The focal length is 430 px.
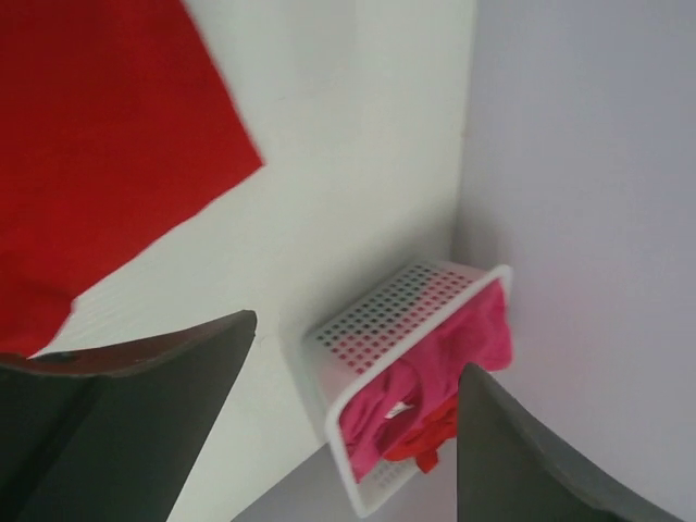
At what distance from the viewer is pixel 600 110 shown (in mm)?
340

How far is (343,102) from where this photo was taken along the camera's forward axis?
1.179 feet

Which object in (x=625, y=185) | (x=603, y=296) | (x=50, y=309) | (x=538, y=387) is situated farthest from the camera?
(x=538, y=387)

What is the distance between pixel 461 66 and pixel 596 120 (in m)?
0.162

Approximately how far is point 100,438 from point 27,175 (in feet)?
0.659

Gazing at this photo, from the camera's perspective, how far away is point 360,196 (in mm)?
426

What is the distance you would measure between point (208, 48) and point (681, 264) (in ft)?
1.412

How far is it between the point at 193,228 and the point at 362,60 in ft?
0.660

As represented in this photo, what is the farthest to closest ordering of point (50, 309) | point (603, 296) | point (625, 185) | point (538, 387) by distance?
point (538, 387)
point (603, 296)
point (625, 185)
point (50, 309)

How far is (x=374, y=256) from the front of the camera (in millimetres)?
483

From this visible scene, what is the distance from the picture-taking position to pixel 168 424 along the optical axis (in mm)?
92

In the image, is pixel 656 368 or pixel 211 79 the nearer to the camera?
pixel 211 79

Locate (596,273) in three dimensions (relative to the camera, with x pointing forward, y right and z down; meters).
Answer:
(0.456, 0.268, 0.008)

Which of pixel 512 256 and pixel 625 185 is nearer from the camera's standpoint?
pixel 625 185

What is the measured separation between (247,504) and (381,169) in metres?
0.408

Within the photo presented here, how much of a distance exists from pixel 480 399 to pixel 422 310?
1.036 ft

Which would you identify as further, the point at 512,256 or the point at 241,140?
the point at 512,256

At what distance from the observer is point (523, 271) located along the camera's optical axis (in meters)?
0.529

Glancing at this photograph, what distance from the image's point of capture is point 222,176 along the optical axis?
298 mm

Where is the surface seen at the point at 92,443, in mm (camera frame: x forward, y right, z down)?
(67, -41, 28)

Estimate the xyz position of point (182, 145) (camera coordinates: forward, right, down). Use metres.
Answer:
(0.268, -0.106, -0.077)

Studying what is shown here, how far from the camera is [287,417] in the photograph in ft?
1.562

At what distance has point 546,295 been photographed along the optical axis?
0.530 metres
